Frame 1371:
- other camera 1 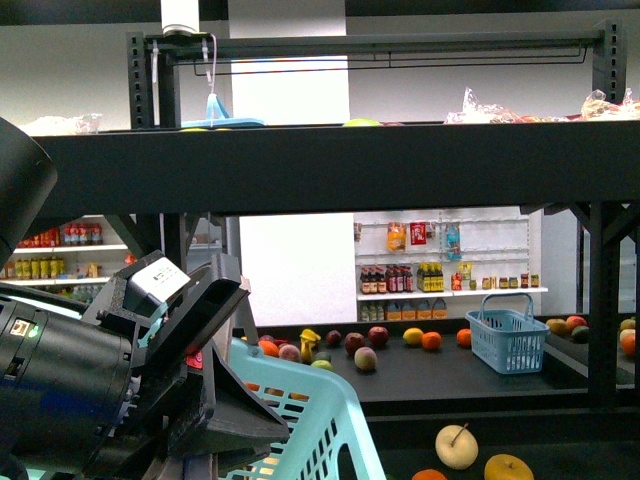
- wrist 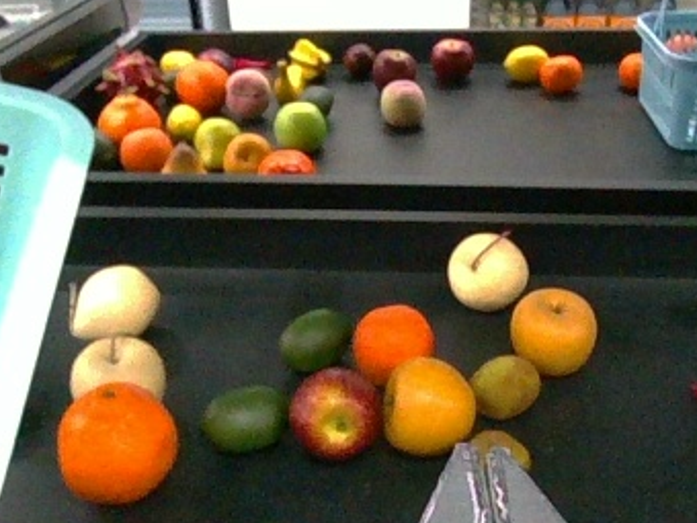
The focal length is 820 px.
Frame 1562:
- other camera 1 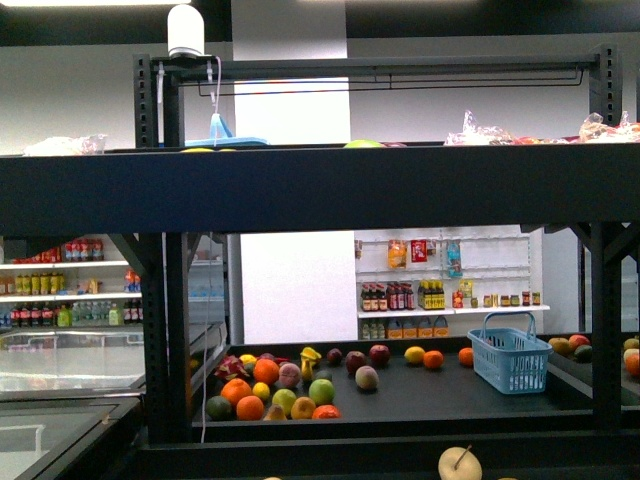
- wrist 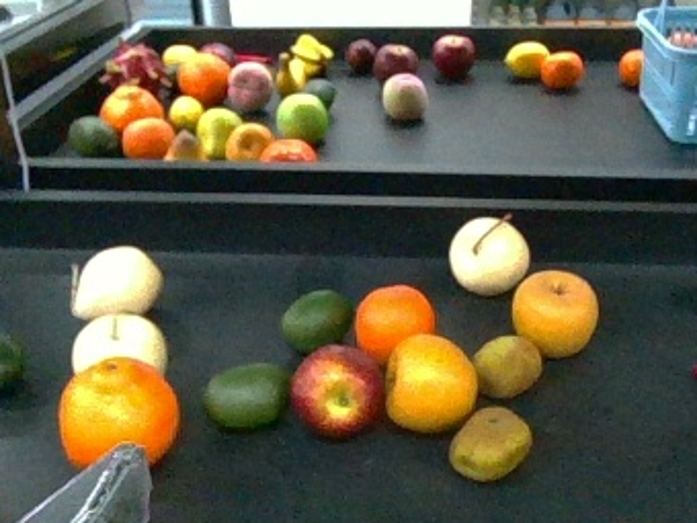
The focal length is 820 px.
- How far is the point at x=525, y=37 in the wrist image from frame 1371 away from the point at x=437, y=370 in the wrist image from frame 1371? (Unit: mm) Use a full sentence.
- The point at x=437, y=370 in the wrist image from frame 1371 lies at a distance from the point at x=525, y=37 in the wrist image from frame 1371 of about 1308 millimeters.
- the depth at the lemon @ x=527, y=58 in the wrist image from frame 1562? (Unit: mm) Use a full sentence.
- From where the picture was taken, the lemon @ x=527, y=58 in the wrist image from frame 1562 is about 1717 millimeters away.
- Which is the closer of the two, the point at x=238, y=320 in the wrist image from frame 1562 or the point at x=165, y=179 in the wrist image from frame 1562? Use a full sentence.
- The point at x=238, y=320 in the wrist image from frame 1562 and the point at x=165, y=179 in the wrist image from frame 1562 differ in depth, and the closer of them is the point at x=238, y=320 in the wrist image from frame 1562.
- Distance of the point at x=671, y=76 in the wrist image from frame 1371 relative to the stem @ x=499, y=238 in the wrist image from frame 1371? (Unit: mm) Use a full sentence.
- Measured in 3D, the distance from the stem @ x=499, y=238 in the wrist image from frame 1371 to the point at x=671, y=76 in the wrist image from frame 1371 is 613 millimeters.
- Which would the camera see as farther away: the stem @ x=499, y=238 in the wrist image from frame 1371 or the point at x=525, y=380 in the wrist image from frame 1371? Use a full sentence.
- Ranking the stem @ x=499, y=238 in the wrist image from frame 1371 and the point at x=525, y=380 in the wrist image from frame 1371 by depth, the farther comes out as the stem @ x=499, y=238 in the wrist image from frame 1371.
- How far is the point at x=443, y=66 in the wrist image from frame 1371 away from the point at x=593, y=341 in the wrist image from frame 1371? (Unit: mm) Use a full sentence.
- The estimated distance from the point at x=593, y=341 in the wrist image from frame 1371 to the point at x=443, y=66 in the wrist image from frame 1371 is 1056 millimeters.
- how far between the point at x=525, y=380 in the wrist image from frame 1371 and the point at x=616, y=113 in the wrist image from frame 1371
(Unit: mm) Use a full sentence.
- The distance from the point at x=525, y=380 in the wrist image from frame 1371 to the point at x=616, y=113 in the wrist image from frame 1371 is 926 millimeters.
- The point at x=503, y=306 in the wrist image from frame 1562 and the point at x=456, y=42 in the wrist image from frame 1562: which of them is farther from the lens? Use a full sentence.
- When the point at x=503, y=306 in the wrist image from frame 1562 and the point at x=456, y=42 in the wrist image from frame 1562 are compared by camera distance, the farther is the point at x=456, y=42 in the wrist image from frame 1562.
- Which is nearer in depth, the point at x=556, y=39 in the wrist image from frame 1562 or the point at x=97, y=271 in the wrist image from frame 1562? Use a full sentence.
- Of the point at x=97, y=271 in the wrist image from frame 1562 and the point at x=556, y=39 in the wrist image from frame 1562, the one nearer the lens is the point at x=97, y=271 in the wrist image from frame 1562.
